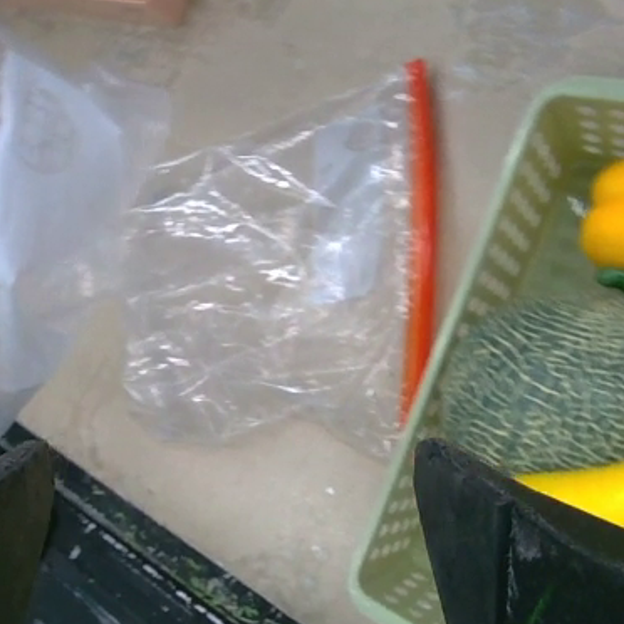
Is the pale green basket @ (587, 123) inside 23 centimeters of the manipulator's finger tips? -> No
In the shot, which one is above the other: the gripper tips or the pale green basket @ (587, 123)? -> The pale green basket @ (587, 123)
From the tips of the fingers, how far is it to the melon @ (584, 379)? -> 8 inches
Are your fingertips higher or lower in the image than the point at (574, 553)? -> Higher
